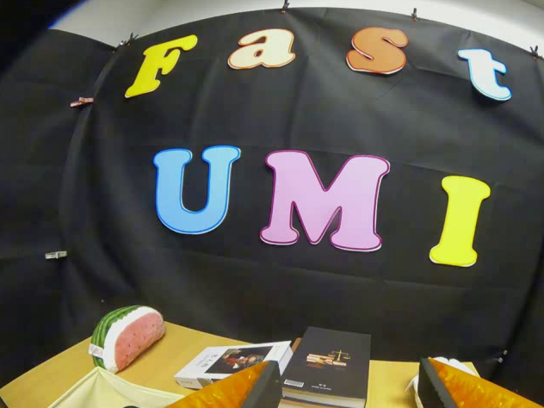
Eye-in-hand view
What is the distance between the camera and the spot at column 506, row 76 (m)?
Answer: 0.633
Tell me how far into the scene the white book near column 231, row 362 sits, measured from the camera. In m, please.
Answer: 0.523
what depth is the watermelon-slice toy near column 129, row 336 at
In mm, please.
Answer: 604
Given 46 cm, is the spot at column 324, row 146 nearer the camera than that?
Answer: no
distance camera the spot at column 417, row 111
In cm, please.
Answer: 72.4
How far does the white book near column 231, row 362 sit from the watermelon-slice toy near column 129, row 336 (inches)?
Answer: 12.1
